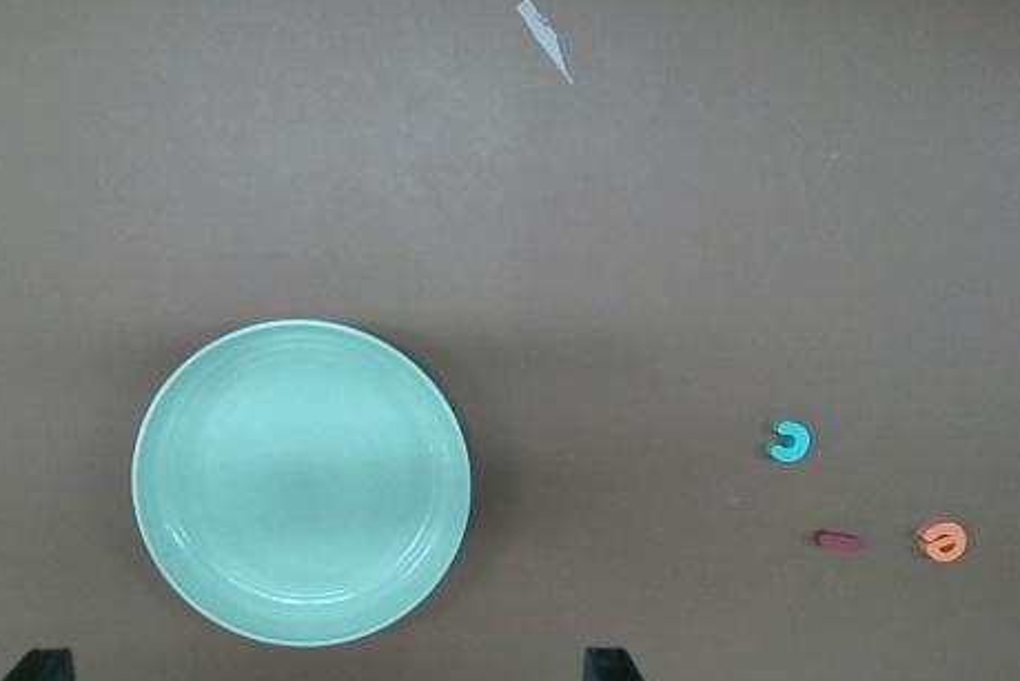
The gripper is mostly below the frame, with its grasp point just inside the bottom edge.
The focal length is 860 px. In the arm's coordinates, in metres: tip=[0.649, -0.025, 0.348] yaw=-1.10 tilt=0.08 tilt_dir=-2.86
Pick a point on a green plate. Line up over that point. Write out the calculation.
Green plate: pixel (302, 482)
Going straight down, the gripper lands at: (377, 352)
Offset right in the picture ≈ -0.047 m
Offset up in the picture ≈ -0.081 m
Picture right, in the arm's axes = (cos(yaw), sin(yaw)) = (cos(-1.10), sin(-1.10)) = (0.454, -0.891)
Picture up, in the arm's axes = (-sin(yaw), cos(yaw)) = (0.891, 0.454)
Move = offset right × picture right + offset up × picture up = -0.047 × (0.454, -0.891) + (-0.081) × (0.891, 0.454) = (-0.094, 0.005) m
Goal = tip + move = (0.649, -0.025) + (-0.094, 0.005) = (0.555, -0.020) m
Length of the move = √((-0.094)² + 0.005²) = 0.094 m
Already lined up (within 0.02 m)? 0.094 ≥ 0.02, so no
